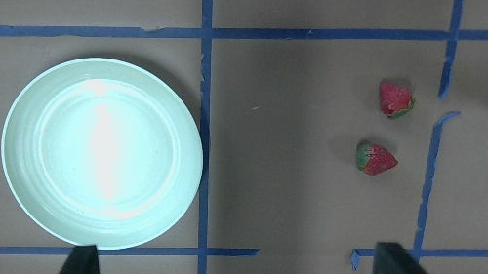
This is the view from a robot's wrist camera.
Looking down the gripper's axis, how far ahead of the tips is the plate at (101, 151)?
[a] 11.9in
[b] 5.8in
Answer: a
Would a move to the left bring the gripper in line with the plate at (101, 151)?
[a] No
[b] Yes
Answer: b
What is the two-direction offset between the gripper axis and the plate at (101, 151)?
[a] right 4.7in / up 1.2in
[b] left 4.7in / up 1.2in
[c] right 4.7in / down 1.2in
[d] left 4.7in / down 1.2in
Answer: d
